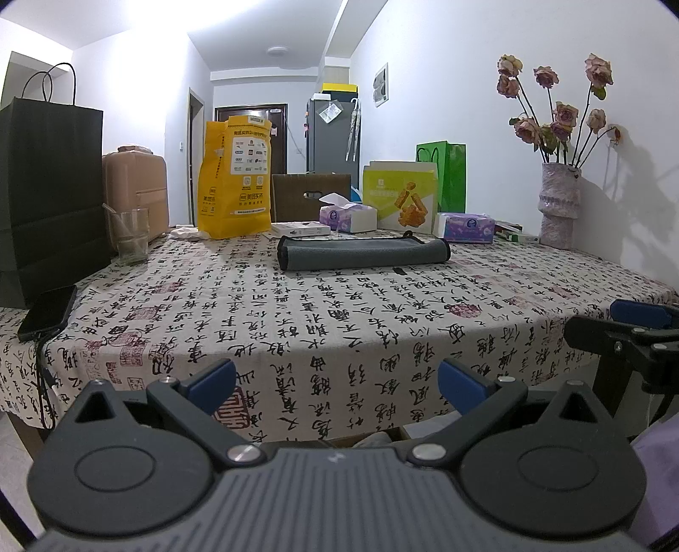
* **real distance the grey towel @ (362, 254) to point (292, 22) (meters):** 3.542
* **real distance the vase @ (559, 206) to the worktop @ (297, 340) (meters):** 0.805
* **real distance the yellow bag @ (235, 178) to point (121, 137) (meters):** 2.284
